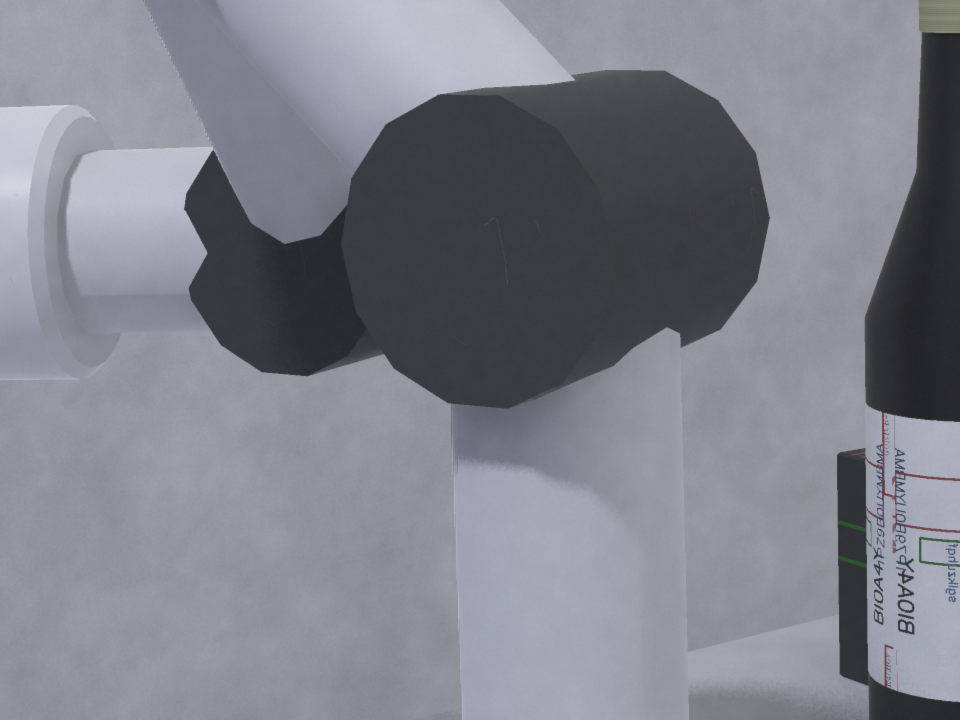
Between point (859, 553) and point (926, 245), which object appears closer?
point (926, 245)

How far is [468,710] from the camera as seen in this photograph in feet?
1.752

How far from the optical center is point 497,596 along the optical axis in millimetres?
521

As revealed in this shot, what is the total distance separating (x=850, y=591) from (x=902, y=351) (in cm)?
17.7

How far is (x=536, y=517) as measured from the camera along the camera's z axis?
0.513 meters

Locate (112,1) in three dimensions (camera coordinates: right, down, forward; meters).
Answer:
(-0.148, -0.145, 1.067)

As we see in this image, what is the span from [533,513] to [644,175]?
6.9 centimetres

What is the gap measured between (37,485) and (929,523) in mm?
483

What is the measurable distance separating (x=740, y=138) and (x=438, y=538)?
2.207ft

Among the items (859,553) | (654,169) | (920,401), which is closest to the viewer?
(654,169)

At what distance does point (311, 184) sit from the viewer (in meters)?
0.611

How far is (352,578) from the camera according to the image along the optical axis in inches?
45.99

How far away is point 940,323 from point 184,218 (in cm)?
19.6

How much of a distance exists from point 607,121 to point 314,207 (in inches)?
5.23

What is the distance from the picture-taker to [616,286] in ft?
1.597

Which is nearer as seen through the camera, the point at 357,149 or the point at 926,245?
the point at 357,149

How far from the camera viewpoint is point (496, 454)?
515 millimetres

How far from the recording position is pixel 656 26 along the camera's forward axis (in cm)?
123.1

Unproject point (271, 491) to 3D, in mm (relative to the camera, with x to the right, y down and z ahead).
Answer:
(-90, 57, 1138)

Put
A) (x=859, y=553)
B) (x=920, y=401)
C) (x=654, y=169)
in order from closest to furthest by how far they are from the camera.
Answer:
(x=654, y=169) < (x=920, y=401) < (x=859, y=553)

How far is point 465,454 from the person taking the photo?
523 mm

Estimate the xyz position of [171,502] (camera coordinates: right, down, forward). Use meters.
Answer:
(-0.129, 0.060, 1.110)

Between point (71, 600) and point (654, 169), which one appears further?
point (71, 600)
